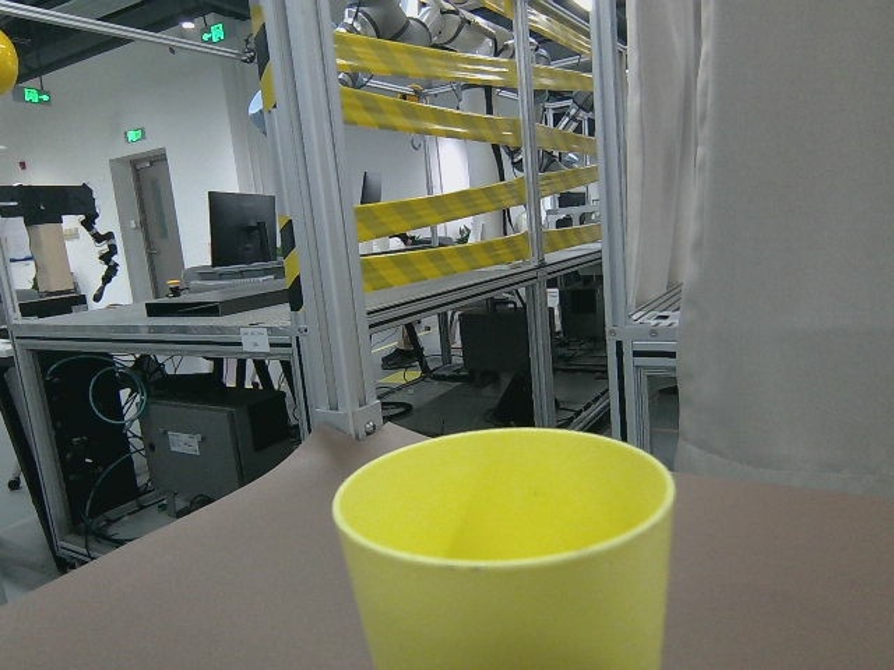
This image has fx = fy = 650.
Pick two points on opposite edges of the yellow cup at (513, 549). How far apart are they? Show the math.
Physical size ~ 6.8 cm
Edge pixels: (344, 549), (668, 549)
Size in the image = 668 - 344 = 324 px
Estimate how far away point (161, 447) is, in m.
1.968
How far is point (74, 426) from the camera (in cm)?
199.8
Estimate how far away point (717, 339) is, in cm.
86.2
